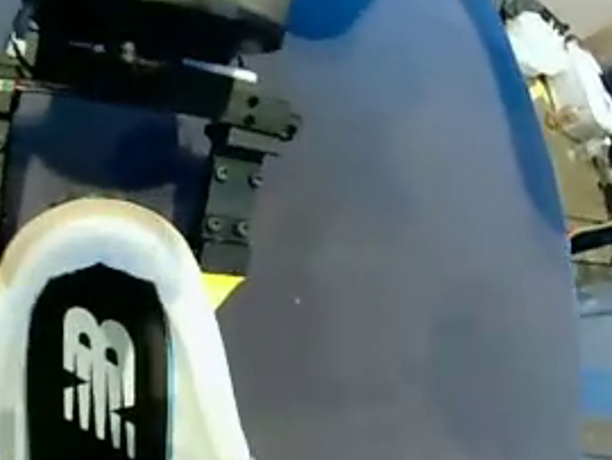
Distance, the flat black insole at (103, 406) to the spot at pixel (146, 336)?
3.3 centimetres or so.

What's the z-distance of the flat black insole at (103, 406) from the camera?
The depth is 16.4 centimetres.

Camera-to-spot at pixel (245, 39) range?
11.0 centimetres from the camera.

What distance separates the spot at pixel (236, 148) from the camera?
Estimated at 17.5 centimetres.

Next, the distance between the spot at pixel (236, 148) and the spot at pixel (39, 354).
It comes to 11.0 centimetres.

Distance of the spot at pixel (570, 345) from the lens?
About 38.3 centimetres.

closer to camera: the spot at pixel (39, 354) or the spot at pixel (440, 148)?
The spot at pixel (39, 354).

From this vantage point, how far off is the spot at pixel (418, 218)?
31.9 centimetres from the camera.

